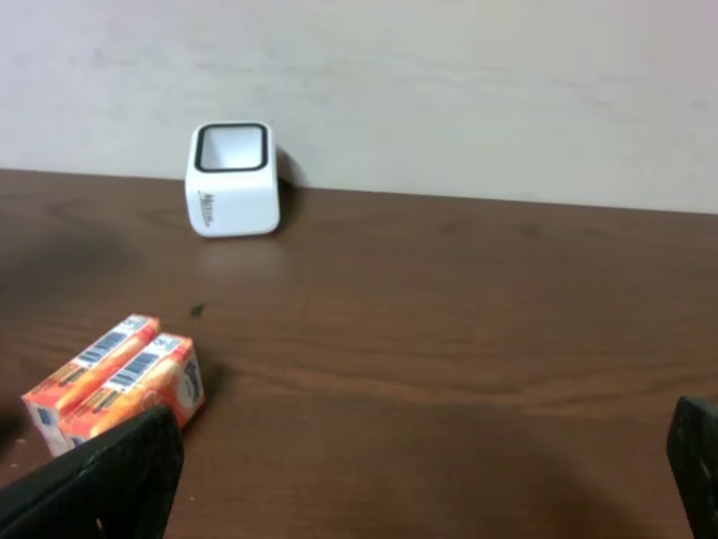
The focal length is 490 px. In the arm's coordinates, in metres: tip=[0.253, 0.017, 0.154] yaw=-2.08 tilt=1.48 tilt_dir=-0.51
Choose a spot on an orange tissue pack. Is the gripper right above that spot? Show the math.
Orange tissue pack: pixel (66, 388)
Spot straight below the gripper: below the picture
Offset right in the picture ≈ -0.178 m
Offset up in the picture ≈ 0.118 m
Picture right, in the arm's axes = (cos(yaw), sin(yaw)) = (cos(-2.08), sin(-2.08)) = (-0.487, -0.873)
Picture up, in the arm's axes = (-sin(yaw), cos(yaw)) = (0.873, -0.487)
Move = offset right × picture right + offset up × picture up = -0.178 × (-0.487, -0.873) + 0.118 × (0.873, -0.487) = (0.190, 0.098) m
Target = tip + move = (0.253, 0.017) + (0.190, 0.098) = (0.443, 0.115) m
Distance to move = √(0.190² + 0.098²) = 0.214 m
Lined up (within 0.02 m)? 0.214 ≥ 0.02, so no
